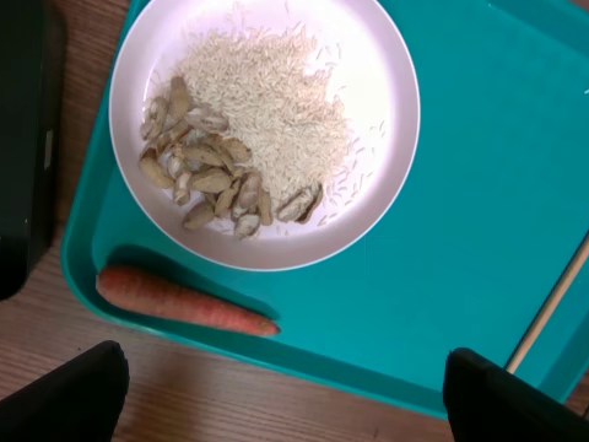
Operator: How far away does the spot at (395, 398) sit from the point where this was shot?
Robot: Roughly 12.7 in
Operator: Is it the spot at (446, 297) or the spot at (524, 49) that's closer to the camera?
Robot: The spot at (524, 49)
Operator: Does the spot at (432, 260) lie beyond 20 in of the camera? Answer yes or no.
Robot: No
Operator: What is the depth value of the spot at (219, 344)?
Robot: Roughly 11.3 in
